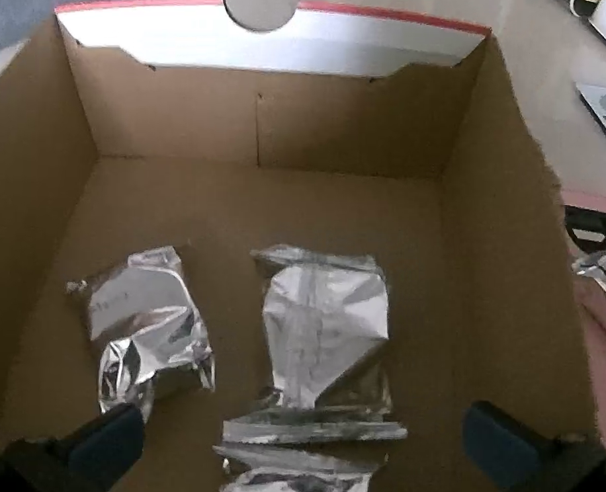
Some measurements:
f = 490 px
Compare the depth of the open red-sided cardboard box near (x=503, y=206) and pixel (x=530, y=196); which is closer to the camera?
pixel (x=530, y=196)
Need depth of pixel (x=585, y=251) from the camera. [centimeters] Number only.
29.3
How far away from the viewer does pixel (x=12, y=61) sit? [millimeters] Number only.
197
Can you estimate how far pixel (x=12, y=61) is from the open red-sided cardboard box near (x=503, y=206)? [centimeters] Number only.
23.6
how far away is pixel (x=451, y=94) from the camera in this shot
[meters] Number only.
0.251
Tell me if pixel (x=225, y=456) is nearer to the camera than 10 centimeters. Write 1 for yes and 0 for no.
0
